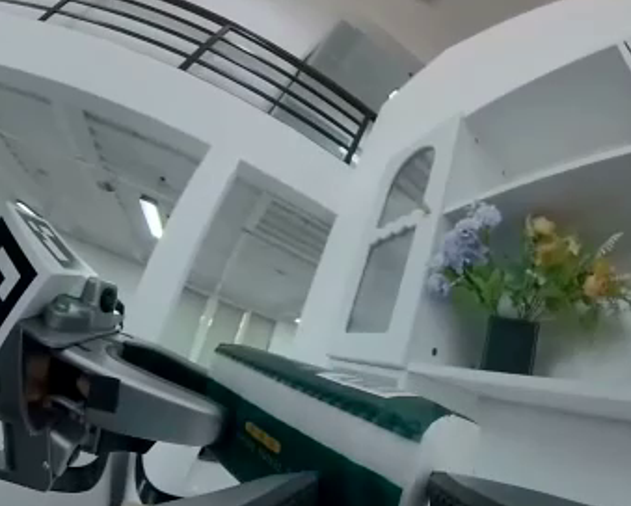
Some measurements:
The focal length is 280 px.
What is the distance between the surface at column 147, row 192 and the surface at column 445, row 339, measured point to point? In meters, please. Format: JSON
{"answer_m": 3.77}
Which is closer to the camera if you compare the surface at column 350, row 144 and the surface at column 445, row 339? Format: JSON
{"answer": "surface at column 445, row 339"}
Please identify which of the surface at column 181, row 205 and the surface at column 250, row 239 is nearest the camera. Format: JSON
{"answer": "surface at column 181, row 205"}
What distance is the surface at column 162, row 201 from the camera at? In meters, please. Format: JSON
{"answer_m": 3.44}
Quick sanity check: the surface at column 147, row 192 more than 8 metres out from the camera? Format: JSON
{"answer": false}
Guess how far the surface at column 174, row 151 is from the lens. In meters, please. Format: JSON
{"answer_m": 2.54}
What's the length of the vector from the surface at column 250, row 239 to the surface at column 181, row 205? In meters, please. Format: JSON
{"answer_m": 1.60}
